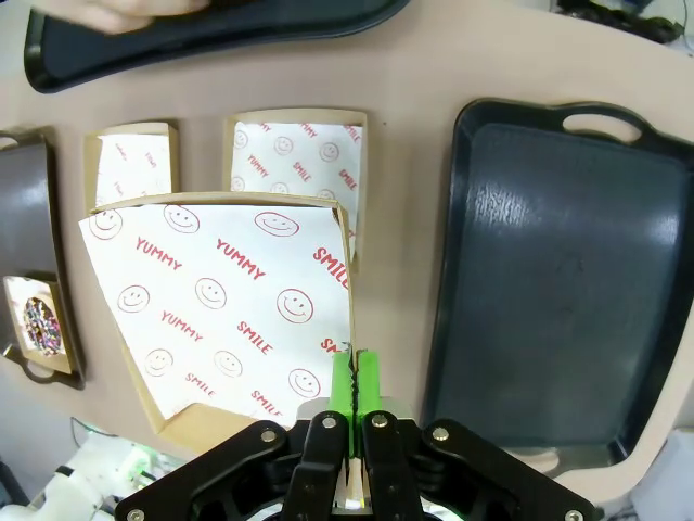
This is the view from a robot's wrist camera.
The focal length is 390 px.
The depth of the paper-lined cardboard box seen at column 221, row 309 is 0.175 m.
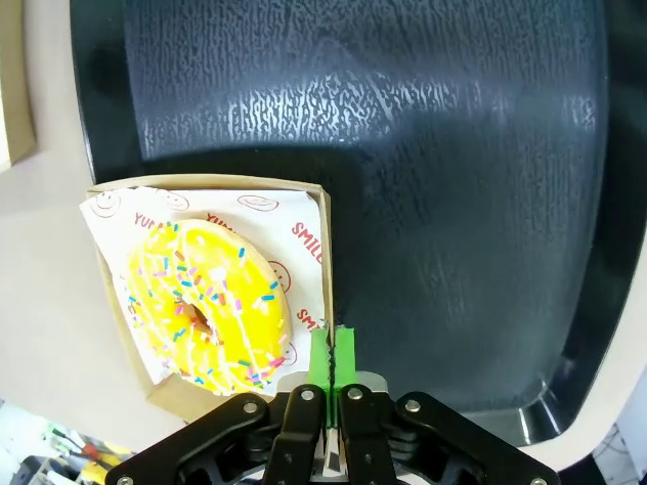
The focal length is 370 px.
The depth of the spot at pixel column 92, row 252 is 0.229 m.
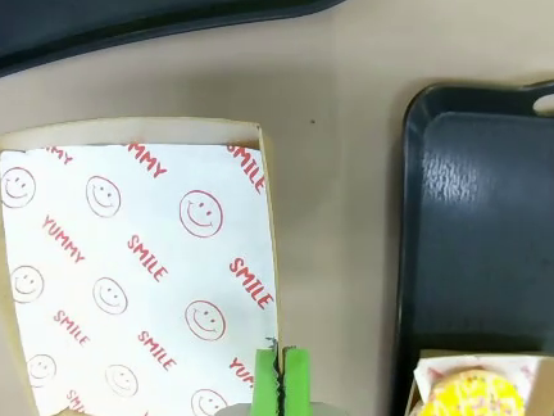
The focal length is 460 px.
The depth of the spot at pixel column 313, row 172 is 0.337 m.
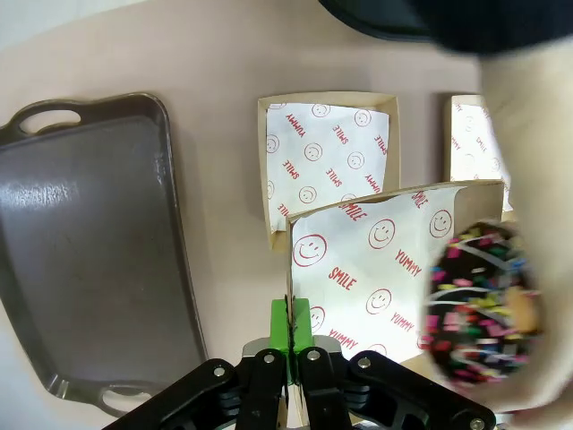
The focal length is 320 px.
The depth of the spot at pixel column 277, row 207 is 0.327 m.
